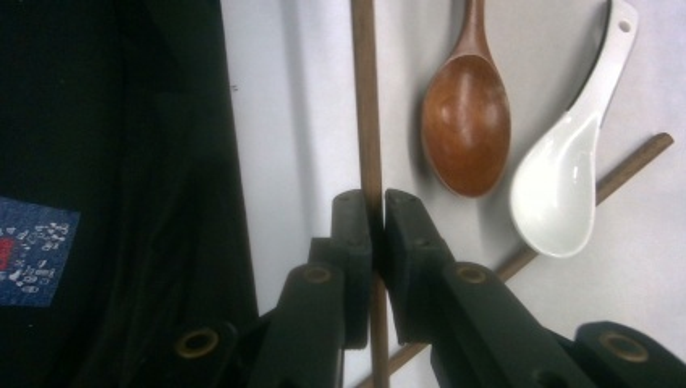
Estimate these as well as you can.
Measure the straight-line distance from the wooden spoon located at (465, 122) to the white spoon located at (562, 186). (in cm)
5.5
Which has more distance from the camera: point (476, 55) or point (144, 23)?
point (144, 23)
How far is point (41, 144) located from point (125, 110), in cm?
4.7
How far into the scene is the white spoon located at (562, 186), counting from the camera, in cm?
15.9
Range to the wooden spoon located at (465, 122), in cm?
15.0
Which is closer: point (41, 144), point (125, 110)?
point (41, 144)
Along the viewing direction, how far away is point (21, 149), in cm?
16.2
